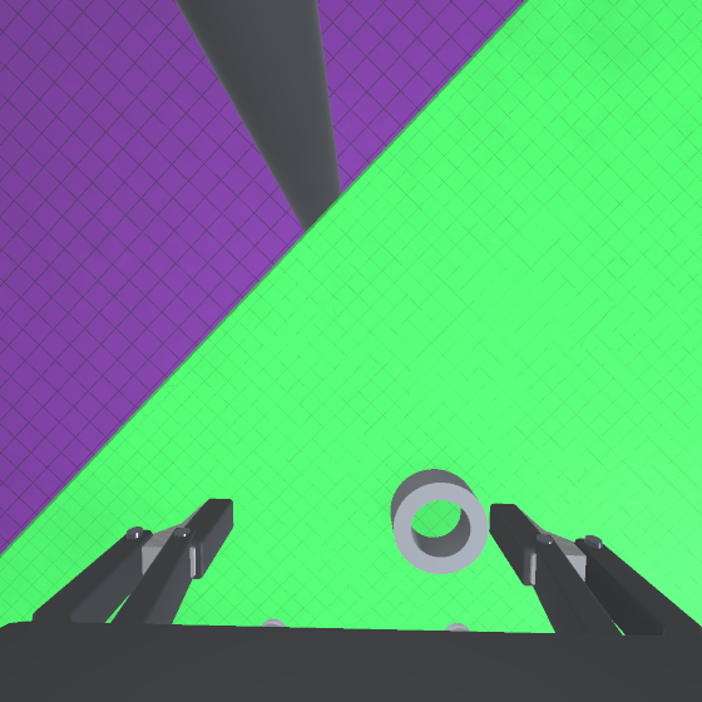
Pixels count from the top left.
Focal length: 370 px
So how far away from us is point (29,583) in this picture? ~22.4 cm
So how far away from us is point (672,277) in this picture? ~20.5 cm
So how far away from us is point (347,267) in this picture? ~20.9 cm
